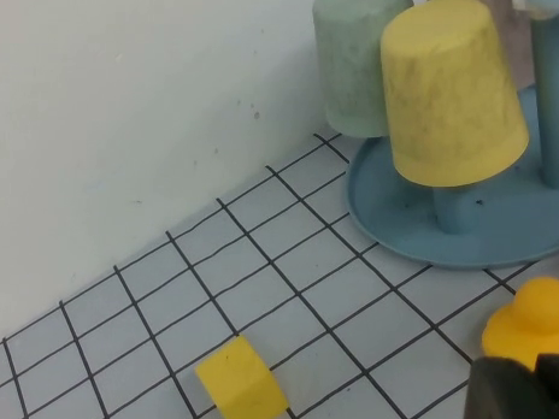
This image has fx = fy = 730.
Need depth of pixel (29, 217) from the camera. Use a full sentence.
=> The range from the camera to pixel (29, 217) is 50 cm.
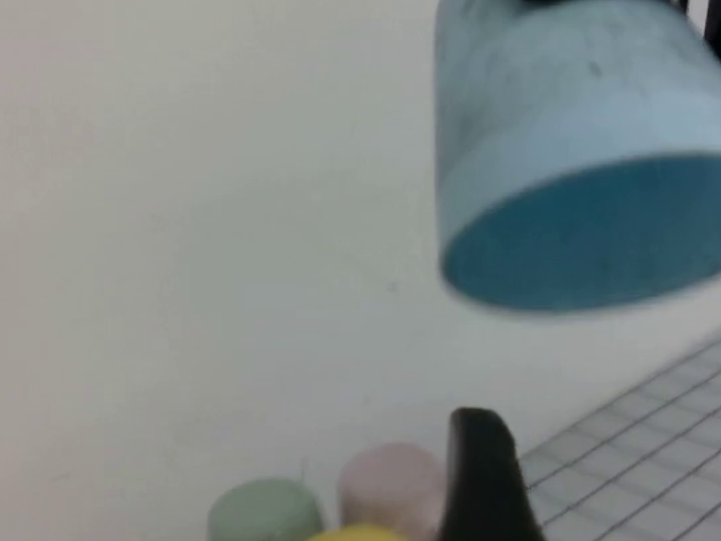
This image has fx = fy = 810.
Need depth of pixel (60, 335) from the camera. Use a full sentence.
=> The range from the camera to pixel (60, 335) is 41 cm.
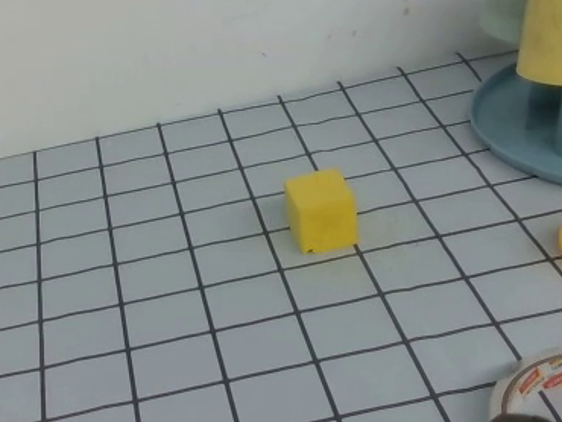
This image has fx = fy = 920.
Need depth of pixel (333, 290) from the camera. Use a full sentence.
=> The range from the camera to pixel (333, 290) is 52 cm.
